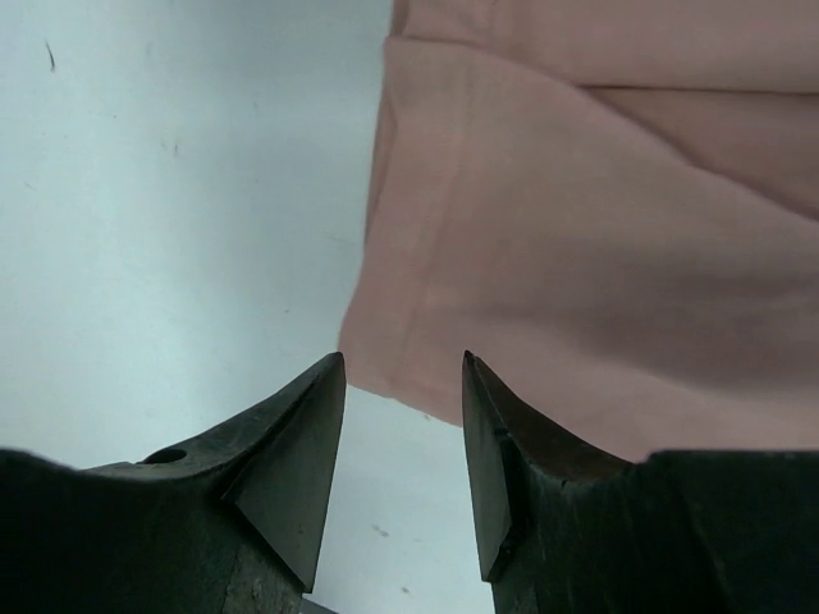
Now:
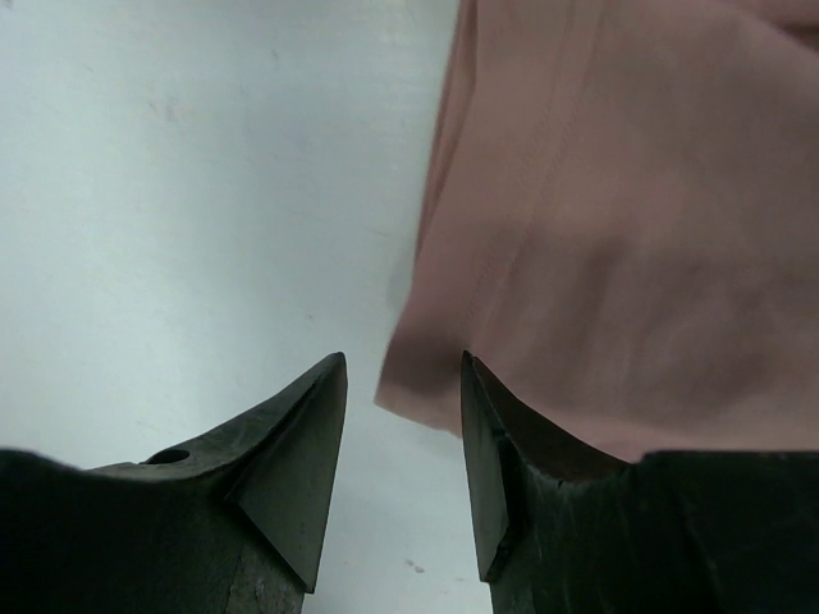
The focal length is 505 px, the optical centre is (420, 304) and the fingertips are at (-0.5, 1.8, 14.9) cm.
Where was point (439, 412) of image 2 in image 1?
[387, 383]
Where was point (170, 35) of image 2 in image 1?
[178, 91]
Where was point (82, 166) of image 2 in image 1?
[106, 194]
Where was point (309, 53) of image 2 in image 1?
[282, 104]
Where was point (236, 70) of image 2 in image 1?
[227, 117]
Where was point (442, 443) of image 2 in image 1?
[391, 410]
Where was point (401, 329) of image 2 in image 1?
[353, 315]
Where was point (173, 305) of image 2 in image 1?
[177, 306]
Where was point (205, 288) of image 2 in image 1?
[203, 291]
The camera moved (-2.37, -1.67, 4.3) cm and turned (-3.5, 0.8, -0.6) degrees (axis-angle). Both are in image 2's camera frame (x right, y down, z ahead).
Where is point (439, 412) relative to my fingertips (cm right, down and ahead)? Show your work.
In image 1: (387, 383)
Lens distortion: small
Corrected for the turn = (387, 383) rotated by (3.5, -0.8, 0.6) degrees = (380, 351)
Parallax in y = 351 - 412 = -61 px
Pixels from centre = 351 - 304 = 47 px
Depth = (focal length × move down - pixels from centre × move ahead) / parallax = (505 × (-1.67) - 47 × 4.3) / (-61) = (-843.35 - 202.1) / (-61) = -1045.45 / (-61) = 17.1 cm
Right of the camera = (x - centre x) × depth / focal length = (439 - 420) × 17.1 / 505 = 0.6 cm
Down from the camera = (y - centre y) × depth / focal length = (412 - 304) × 17.1 / 505 = 3.7 cm
Offset = (right, down, depth) - fingertips = (0.6, 3.7, 17.1) - (-0.5, 1.8, 14.9) = (1.1, 1.9, 2.2) cm
Between the fingers? no
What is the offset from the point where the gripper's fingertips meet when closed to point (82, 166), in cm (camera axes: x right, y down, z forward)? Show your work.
In image 1: (106, 194)
Lens distortion: small
Corrected for the turn = (106, 194) rotated by (3.5, -0.8, 0.6) degrees = (92, 157)
Parallax in x = 92 - 82 = 10 px
Pixels from centre = 92 - 420 = -328 px
Depth = (focal length × move right - pixels from centre × move ahead) / parallax = (505 × (-2.37) - (-328) × 4.3) / 10 = (-1196.85 - (-1410.4)) / 10 = 213.55 / 10 = 21.4 cm
Right of the camera ≈ -14.5 cm
Down from the camera ≈ -5.9 cm
Offset = (right, down, depth) - fingertips = (-14.5, -5.9, 21.4) - (-0.5, 1.8, 14.9) = (-14.0, -7.7, 6.5) cm
Between the fingers? no
